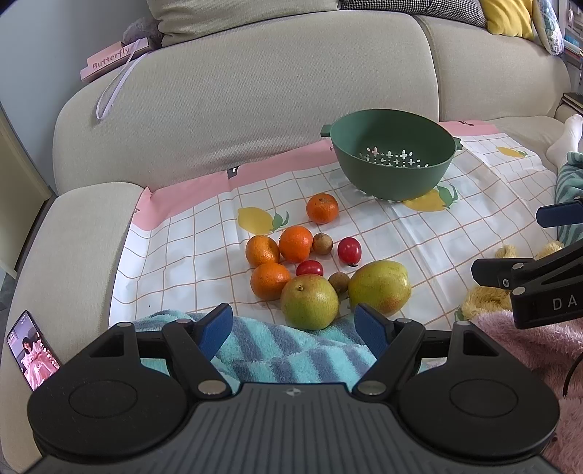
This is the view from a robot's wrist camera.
the striped towel seen at x=277, y=350 depth from viewpoint = 20.3 cm.
point x=408, y=159 depth from viewpoint = 45.3 cm.
point x=478, y=121 depth from viewpoint = 54.9 cm.
point x=488, y=427 depth from viewpoint = 3.7 cm.
point x=364, y=248 depth from viewpoint = 35.3 cm.
point x=430, y=121 depth from viewpoint = 38.9 cm.
